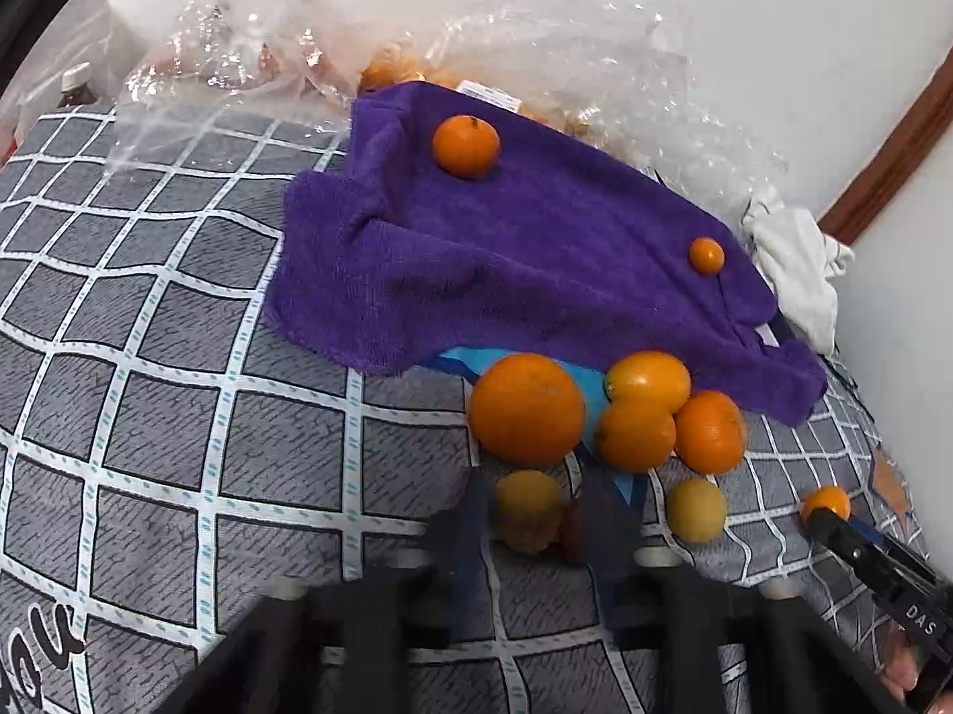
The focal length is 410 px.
If the robot visits the biggest orange seen at 528,410 first and then the yellow fruit seen at 696,510, which way does it travel between them, left or right?
[A] right
[B] left
Answer:
A
Does `assert z(the tiny orange fruit seen at 464,142) >= z(the biggest orange seen at 528,410)` pass, with z the distance along the camera's optical axis?
[A] yes
[B] no
Answer:
A
With image x growing to the right, if the target is the yellow fruit seen at 696,510 and the gripper is at the biggest orange seen at 528,410, is the error (target x minus gripper x) positive or negative?
[A] negative
[B] positive
Answer:
B
